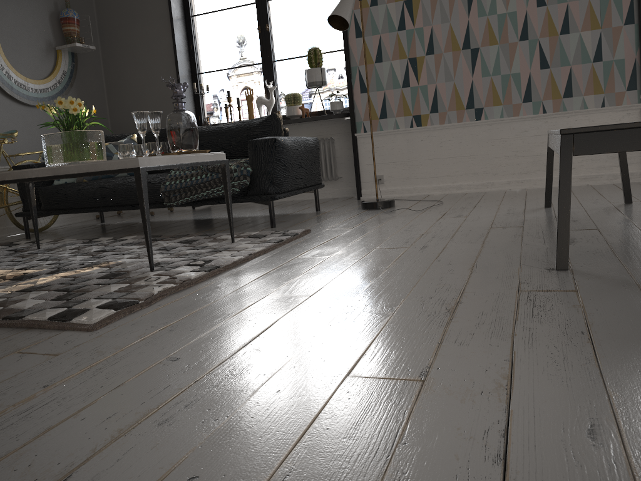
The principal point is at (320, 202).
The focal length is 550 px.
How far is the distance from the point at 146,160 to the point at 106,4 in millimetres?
4223

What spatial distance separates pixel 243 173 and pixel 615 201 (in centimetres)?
228

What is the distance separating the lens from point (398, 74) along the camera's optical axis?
15.9 ft

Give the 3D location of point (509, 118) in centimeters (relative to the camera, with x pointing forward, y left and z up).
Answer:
(453, -155, 69)

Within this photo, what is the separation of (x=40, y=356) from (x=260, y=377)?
2.18ft

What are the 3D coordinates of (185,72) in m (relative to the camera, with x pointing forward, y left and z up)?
(5.68, 1.38, 1.34)

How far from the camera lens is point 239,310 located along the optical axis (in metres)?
1.68

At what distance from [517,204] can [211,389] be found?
2.92m

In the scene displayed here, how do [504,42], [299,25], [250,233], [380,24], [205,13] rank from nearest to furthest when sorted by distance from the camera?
[250,233] < [504,42] < [380,24] < [205,13] < [299,25]

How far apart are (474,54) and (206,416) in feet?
13.8

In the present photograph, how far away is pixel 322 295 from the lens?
179 centimetres

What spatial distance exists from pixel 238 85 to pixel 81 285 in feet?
127

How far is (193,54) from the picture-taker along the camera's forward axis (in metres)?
5.76

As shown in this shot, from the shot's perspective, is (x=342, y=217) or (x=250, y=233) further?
(x=342, y=217)

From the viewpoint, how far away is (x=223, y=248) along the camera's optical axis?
2784 millimetres

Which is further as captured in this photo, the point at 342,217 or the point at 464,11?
the point at 464,11

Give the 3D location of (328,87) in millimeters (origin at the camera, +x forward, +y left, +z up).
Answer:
(37393, -528, 7736)

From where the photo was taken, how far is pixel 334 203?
491cm

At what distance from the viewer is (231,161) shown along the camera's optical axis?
12.6 feet

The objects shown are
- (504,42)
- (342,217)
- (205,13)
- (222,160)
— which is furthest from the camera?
(205,13)

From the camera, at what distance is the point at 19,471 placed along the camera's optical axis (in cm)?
88

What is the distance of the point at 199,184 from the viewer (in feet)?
11.9

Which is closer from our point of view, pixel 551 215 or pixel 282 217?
pixel 551 215
